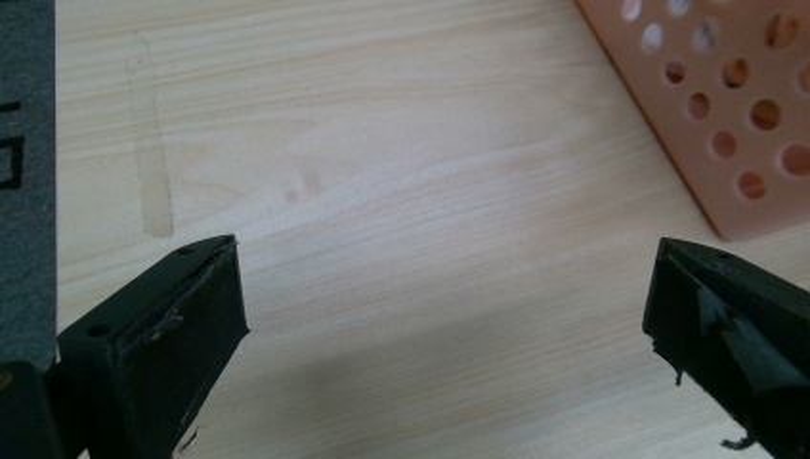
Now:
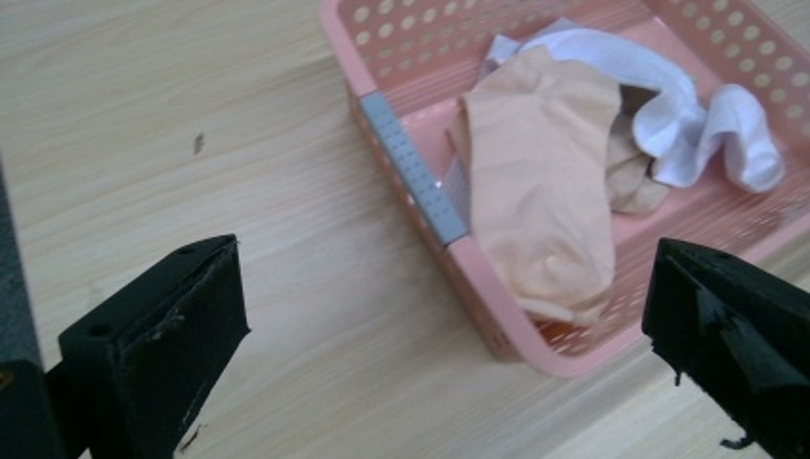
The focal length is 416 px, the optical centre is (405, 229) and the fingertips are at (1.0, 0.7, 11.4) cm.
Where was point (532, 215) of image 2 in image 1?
out of view
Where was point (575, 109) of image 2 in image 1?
out of view
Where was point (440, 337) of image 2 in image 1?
[627, 188]
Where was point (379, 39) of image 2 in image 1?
out of view
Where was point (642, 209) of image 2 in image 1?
out of view
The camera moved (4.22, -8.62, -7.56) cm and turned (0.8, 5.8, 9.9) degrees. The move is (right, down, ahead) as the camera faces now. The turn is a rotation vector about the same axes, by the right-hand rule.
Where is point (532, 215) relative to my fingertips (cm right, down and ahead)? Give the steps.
Same point in image 1: out of view, so can't triangulate
Depth by eye ≈ 21.8 cm
Right of the camera = (x - centre x) · depth / focal length = (532 - 405) · 21.8 / 416 = 6.7 cm
Down from the camera = (y - centre y) · depth / focal length = (215 - 229) · 21.8 / 416 = -0.7 cm
Offset = (right, down, depth) - fingertips = (6.7, -0.7, 21.8) - (1.0, 0.7, 11.4) = (5.7, -1.4, 10.4) cm
Between the fingers? no
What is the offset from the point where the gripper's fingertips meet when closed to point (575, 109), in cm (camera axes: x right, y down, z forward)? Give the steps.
Same point in image 1: out of view, so can't triangulate
Depth by eye ≈ 24.1 cm
Right of the camera ≈ 10.0 cm
Down from the camera ≈ -7.0 cm
Offset = (right, down, depth) - fingertips = (10.0, -7.0, 24.1) - (1.0, 0.7, 11.4) = (9.0, -7.7, 12.7) cm
Between the fingers? no
